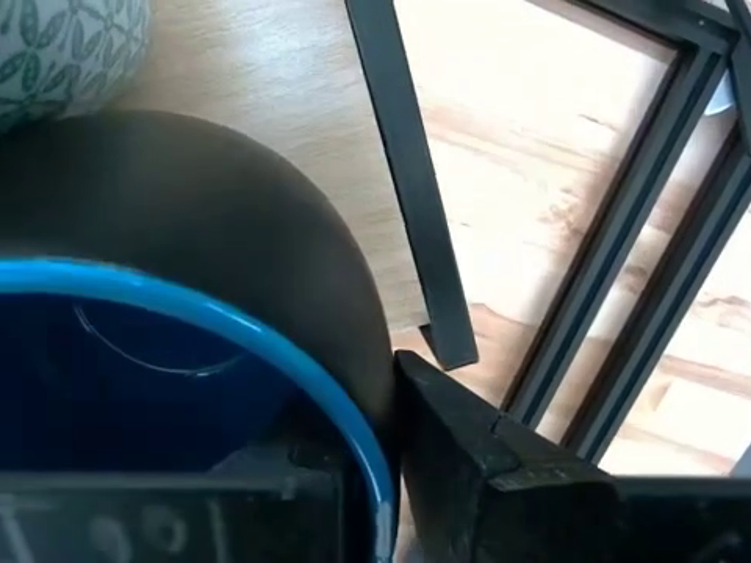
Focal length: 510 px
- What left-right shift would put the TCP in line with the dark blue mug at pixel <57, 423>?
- The lateral shift required before the jaws line up with the dark blue mug at pixel <57, 423> is 8.1 centimeters to the left.
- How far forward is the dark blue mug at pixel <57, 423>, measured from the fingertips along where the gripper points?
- Only counting the approach direction, the dark blue mug at pixel <57, 423> is forward of the fingertip plane by 1.3 centimeters.
